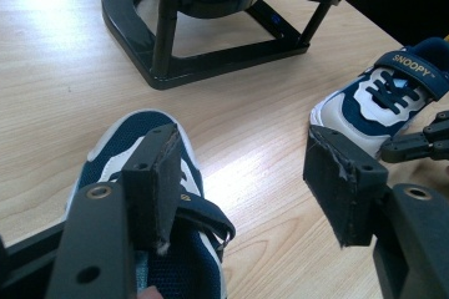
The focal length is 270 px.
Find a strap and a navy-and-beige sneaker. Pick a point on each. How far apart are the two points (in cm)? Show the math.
Strap: at (399, 60), depth ≈ 30.3 cm
Navy-and-beige sneaker: at (369, 109), depth ≈ 28.7 cm
Difference across the image ≈ 7.2 cm
Depth difference = 30.3 - 28.7 = 1.6 cm
Total distance = √(difference across the image² + depth difference²) = √(7.2² + 1.6²) = 7.4 cm
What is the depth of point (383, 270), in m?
0.067
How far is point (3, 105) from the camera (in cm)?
22.0
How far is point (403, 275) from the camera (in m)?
0.062
